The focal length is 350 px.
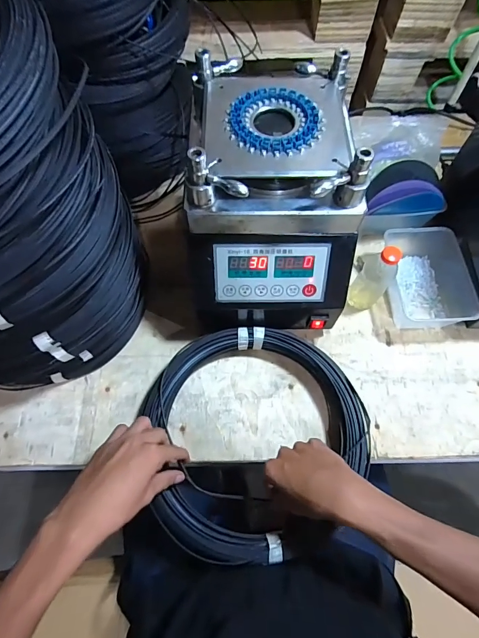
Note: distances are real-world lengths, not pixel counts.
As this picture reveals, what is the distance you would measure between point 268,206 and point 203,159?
0.310 ft

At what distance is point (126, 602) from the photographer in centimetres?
48.4

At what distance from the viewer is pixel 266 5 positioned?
33.18 inches

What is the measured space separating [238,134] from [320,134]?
9.5 centimetres

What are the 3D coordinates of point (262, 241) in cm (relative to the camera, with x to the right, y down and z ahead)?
(3.0, -10.0, 44.7)

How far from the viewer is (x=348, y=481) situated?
15.06 inches

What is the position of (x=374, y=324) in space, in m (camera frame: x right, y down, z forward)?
(0.233, 0.010, 0.607)

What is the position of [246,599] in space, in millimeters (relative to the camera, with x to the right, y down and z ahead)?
(8, 294, 373)

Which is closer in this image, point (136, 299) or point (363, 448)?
point (363, 448)

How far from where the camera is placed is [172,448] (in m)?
0.43

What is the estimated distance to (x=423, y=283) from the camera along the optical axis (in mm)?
623

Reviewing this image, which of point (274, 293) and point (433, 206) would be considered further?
point (433, 206)

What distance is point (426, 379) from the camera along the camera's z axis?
56.6 cm

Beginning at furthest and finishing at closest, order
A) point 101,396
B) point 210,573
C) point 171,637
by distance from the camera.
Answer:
1. point 101,396
2. point 210,573
3. point 171,637

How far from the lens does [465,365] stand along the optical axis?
22.73 inches

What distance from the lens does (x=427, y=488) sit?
118.4cm

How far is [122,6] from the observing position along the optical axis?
18.62 inches

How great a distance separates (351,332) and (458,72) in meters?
0.65

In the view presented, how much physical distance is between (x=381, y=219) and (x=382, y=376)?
0.29 metres

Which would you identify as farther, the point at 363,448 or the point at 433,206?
the point at 433,206

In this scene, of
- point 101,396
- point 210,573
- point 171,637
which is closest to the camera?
point 171,637

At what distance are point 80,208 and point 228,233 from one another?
0.562 ft

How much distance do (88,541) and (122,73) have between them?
0.62 m
